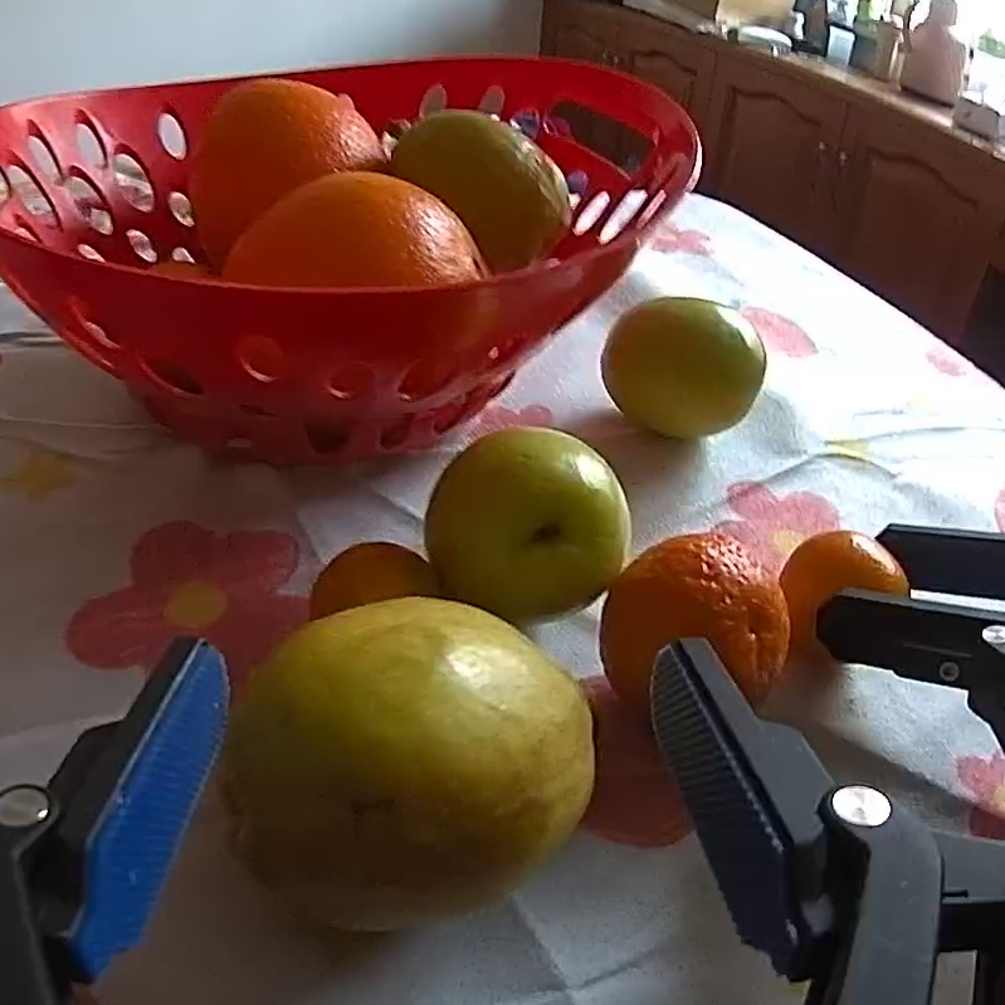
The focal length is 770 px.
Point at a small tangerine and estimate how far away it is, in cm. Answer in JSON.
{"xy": [370, 580], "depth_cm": 16.9}
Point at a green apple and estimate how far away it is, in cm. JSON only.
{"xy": [527, 520], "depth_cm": 16.6}
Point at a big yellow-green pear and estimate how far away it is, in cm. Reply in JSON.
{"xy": [404, 762], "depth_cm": 10.6}
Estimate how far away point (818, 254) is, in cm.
140.3
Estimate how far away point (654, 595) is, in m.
0.158
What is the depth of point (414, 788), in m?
0.105
